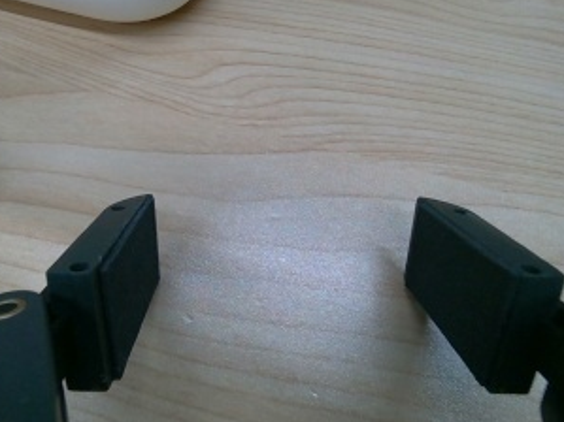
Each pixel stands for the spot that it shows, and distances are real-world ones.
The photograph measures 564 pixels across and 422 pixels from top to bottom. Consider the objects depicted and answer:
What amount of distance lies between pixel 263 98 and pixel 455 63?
0.070 meters

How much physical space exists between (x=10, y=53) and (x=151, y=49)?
5.0cm

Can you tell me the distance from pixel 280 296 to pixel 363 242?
0.090 feet

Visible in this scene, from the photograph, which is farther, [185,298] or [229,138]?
[229,138]

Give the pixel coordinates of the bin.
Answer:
[97,0]

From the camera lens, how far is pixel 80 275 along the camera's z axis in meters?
0.060

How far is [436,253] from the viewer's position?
0.084 metres

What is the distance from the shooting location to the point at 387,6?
0.162m

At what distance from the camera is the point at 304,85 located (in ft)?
0.454

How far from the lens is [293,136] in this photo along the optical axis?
0.127 meters

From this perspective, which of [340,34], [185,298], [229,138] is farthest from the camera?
[340,34]

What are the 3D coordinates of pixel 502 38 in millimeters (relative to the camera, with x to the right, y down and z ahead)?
(81, -64, 157)

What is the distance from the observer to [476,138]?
132 mm

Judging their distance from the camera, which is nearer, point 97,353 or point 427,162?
point 97,353

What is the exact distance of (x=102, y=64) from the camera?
0.449ft

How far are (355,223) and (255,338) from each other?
0.041 meters

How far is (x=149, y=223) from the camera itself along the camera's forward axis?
85 millimetres

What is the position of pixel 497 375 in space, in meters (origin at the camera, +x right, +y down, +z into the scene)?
(0.035, 0.027, 0.070)
